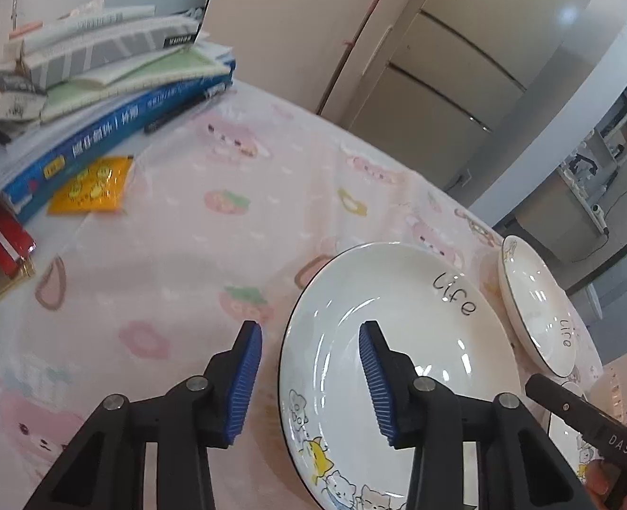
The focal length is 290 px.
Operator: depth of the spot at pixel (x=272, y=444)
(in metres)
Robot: I'd estimate 0.126 m.
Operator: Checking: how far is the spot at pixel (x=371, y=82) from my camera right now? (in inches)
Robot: 38.0 in.
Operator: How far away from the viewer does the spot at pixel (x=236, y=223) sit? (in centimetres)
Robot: The camera is 19.4 cm from the spot at pixel (x=236, y=223).
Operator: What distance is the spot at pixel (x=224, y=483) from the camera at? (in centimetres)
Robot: Estimated at 10.4 cm.
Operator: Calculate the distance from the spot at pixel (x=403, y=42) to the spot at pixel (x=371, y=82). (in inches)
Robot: It's about 8.9 in.
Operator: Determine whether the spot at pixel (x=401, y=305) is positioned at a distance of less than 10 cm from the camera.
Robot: No
